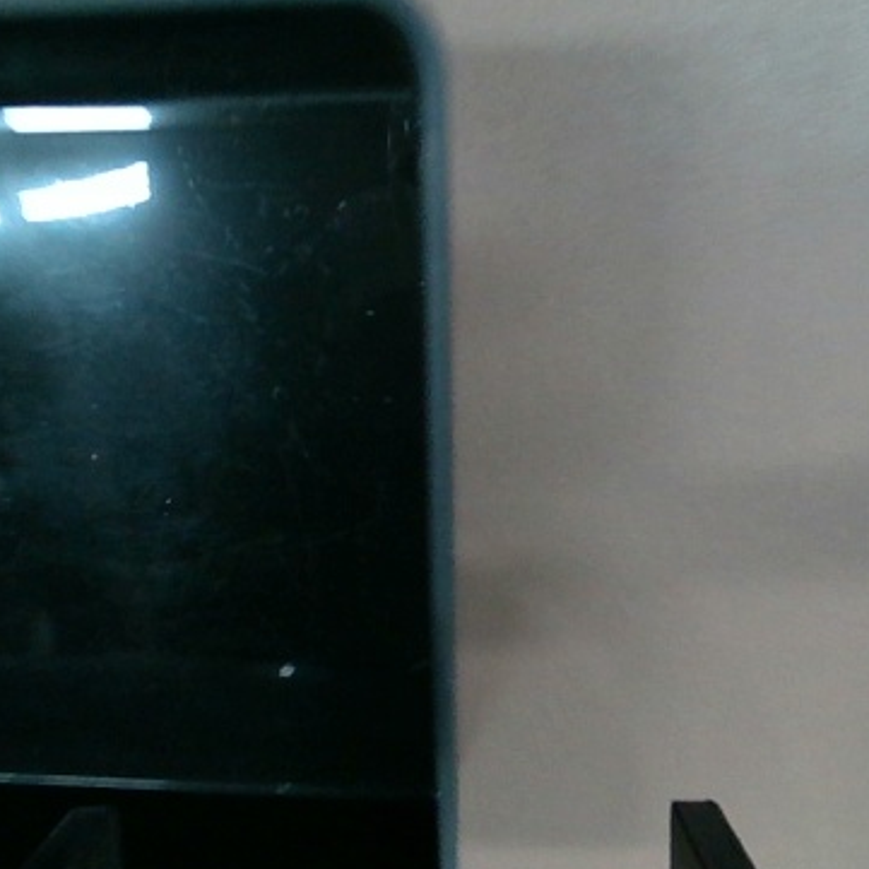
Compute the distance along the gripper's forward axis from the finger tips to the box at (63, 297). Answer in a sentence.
Along where the gripper points, the separation between its tips and the box at (63, 297) is 0.109 m.

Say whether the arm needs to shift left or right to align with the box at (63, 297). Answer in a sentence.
Compared with the jaws, the box at (63, 297) is off to the left.

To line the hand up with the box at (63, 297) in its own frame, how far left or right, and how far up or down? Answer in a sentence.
The in-plane displacement from the gripper axis to the box at (63, 297) amounts to 0.099 m to the left and 0.099 m up.

